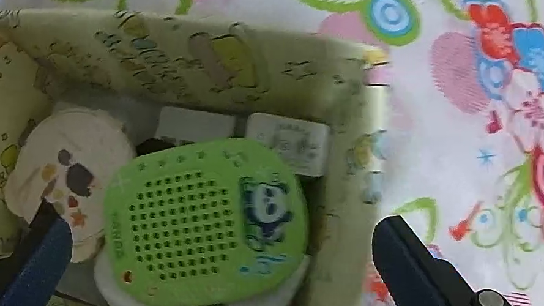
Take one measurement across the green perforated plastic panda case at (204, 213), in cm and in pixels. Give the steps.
Actual size ~ 7.3 cm
Edge pixels: (194, 143), (218, 303)
Apparent size = sqrt((218 - 194)**2 + (303 - 143)**2) = 162 px
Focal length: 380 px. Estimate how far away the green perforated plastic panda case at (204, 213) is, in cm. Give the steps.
Distance from the camera = focal length * actual size / apparent size = 380 * 7.3 / 162 = 17.1 cm
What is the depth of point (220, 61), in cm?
16.8
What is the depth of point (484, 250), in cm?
19.5
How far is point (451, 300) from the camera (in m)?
0.066
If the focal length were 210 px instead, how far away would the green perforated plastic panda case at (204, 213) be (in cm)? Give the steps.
Distance from the camera = focal length * actual size / apparent size = 210 * 7.3 / 162 = 9.5 cm
